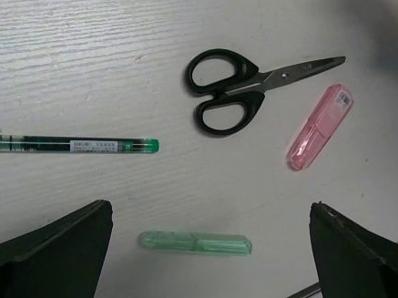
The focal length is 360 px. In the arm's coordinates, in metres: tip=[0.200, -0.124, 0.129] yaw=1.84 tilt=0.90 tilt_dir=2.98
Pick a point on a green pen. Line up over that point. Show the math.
Green pen: pixel (57, 142)
Where the gripper would land: (137, 179)
Offset right in the picture ~ -0.052 m
Offset up in the picture ~ 0.027 m
Picture right, in the arm's axes = (cos(yaw), sin(yaw)) = (cos(1.84), sin(1.84)) = (-0.266, 0.964)
Picture up, in the arm's axes = (-sin(yaw), cos(yaw)) = (-0.964, -0.266)
Move = offset right * picture right + offset up * picture up = -0.052 * (-0.266, 0.964) + 0.027 * (-0.964, -0.266) = (-0.012, -0.057) m
New position = tip + move = (0.200, -0.124) + (-0.012, -0.057) = (0.188, -0.181) m
Distance to move = sqrt((-0.012)**2 + (-0.057)**2) = 0.058 m
Already lined up (within 0.02 m)? 0.058 >= 0.02, so no
